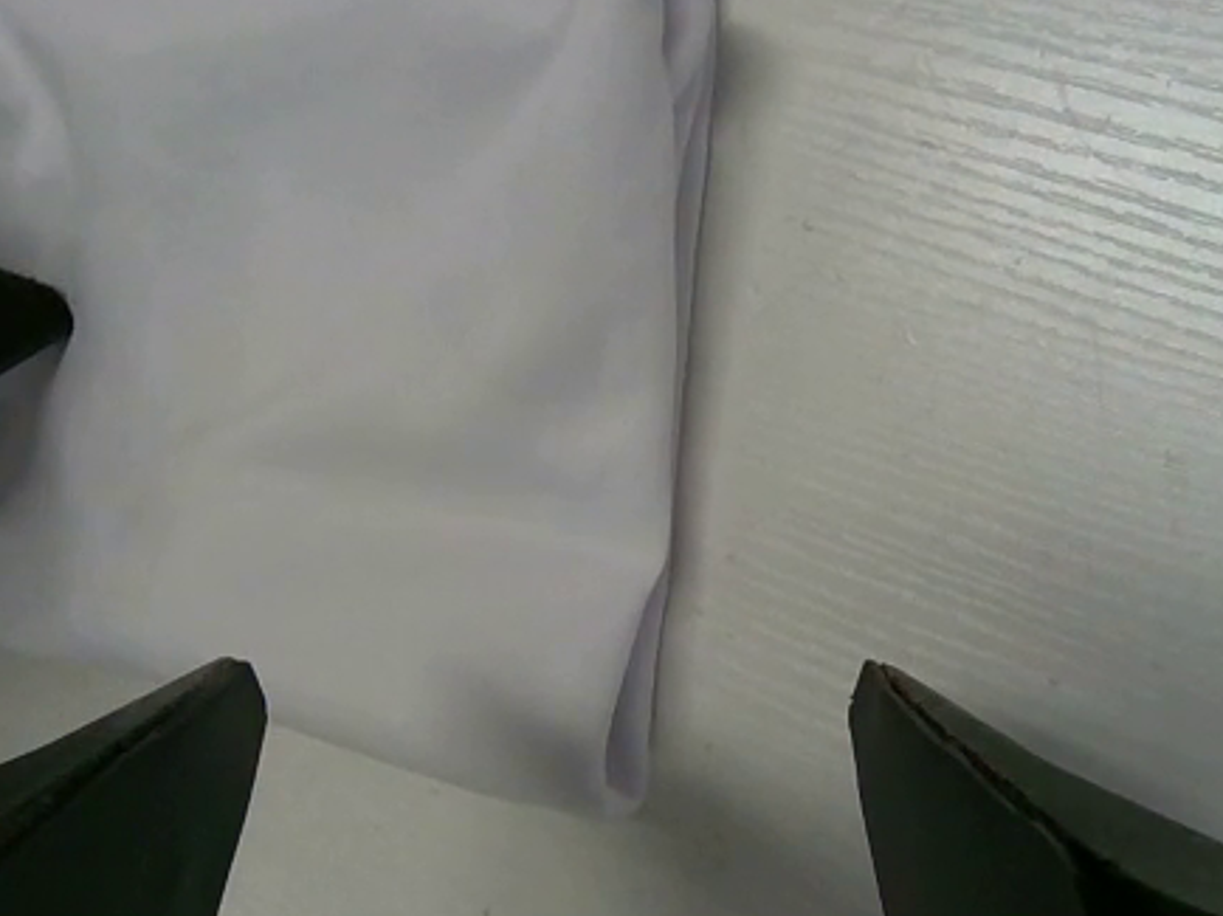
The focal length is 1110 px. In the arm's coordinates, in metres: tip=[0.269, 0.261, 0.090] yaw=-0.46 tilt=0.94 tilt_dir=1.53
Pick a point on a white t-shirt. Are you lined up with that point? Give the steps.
White t-shirt: at (353, 193)
Spot straight below the gripper: (764, 635)
Gap right in the image ≈ -0.092 m
Gap up in the image ≈ 0.094 m
Image right, in the arm's axes = (cos(yaw), sin(yaw)) = (cos(-0.46), sin(-0.46)) = (0.896, -0.444)
Image up, in the arm's axes = (-sin(yaw), cos(yaw)) = (0.444, 0.896)
Move = gap right × image right + gap up × image up = -0.092 × (0.896, -0.444) + 0.094 × (0.444, 0.896) = (-0.041, 0.125) m
Target = tip + move = (0.269, 0.261) + (-0.041, 0.125) = (0.228, 0.386) m
Distance to move = √((-0.041)² + 0.125²) = 0.132 m
Lined up (within 0.02 m)? 0.132 ≥ 0.02, so no
